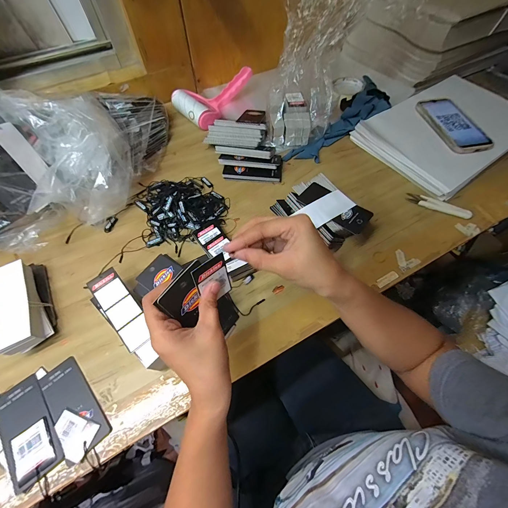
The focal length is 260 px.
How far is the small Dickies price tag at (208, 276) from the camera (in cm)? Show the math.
Edge pixels: (205, 261), (219, 298)
Real size ≈ 3.9 cm
Apparent size = √((219 - 205)² + (298 - 261)²) = 40 px
Depth = focal length × real size / apparent size = 260 × 3.9 / 40 = 25.4 cm
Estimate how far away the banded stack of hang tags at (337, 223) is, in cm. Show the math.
Edge pixels: (296, 185), (360, 234)
Real size ≈ 12.9 cm
Apparent size = √((360 - 296)² + (234 - 185)²) = 81 px
Depth = focal length × real size / apparent size = 260 × 12.9 / 81 = 41.4 cm
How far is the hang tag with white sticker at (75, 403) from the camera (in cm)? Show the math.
Edge pixels: (48, 372), (91, 450)
Real size ≈ 10.5 cm
Apparent size = √((91 - 48)² + (450 - 372)²) = 89 px
Depth = focal length × real size / apparent size = 260 × 10.5 / 89 = 30.7 cm
